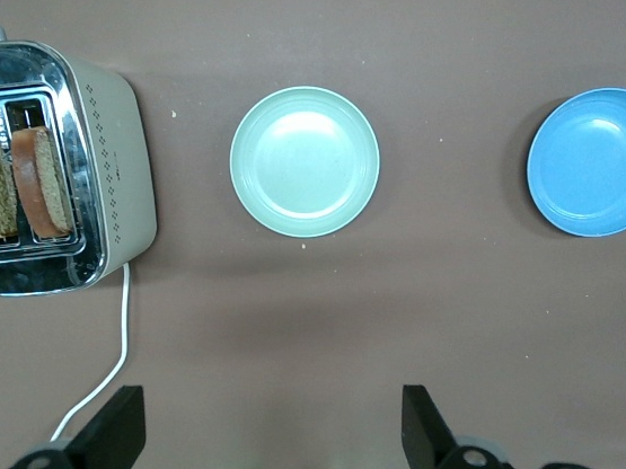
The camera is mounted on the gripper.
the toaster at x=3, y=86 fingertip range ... 41.5cm.
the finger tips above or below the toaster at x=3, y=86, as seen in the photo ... Below.
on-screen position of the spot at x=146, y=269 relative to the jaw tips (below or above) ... Above.
